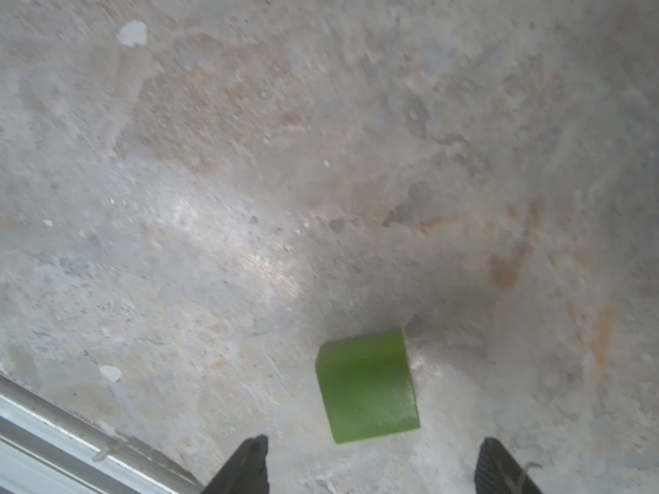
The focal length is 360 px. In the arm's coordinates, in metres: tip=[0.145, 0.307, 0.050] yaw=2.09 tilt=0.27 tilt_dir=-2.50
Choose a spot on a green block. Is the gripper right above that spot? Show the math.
Green block: pixel (364, 377)
Going straight down, the gripper lands at: (375, 396)
Offset right in the picture ≈ -0.004 m
Offset up in the picture ≈ 0.006 m
Picture right, in the arm's axes = (cos(yaw), sin(yaw)) = (cos(2.09), sin(2.09)) = (-0.496, 0.868)
Picture up, in the arm's axes = (-sin(yaw), cos(yaw)) = (-0.868, -0.496)
Move = offset right × picture right + offset up × picture up = -0.004 × (-0.496, 0.868) + 0.006 × (-0.868, -0.496) = (-0.003, -0.006) m
Target = tip + move = (0.145, 0.307) + (-0.003, -0.006) = (0.142, 0.301) m
Length of the move = √((-0.003)² + (-0.006)²) = 0.007 m
Lined up (within 0.02 m)? 0.007 < 0.02, so yes
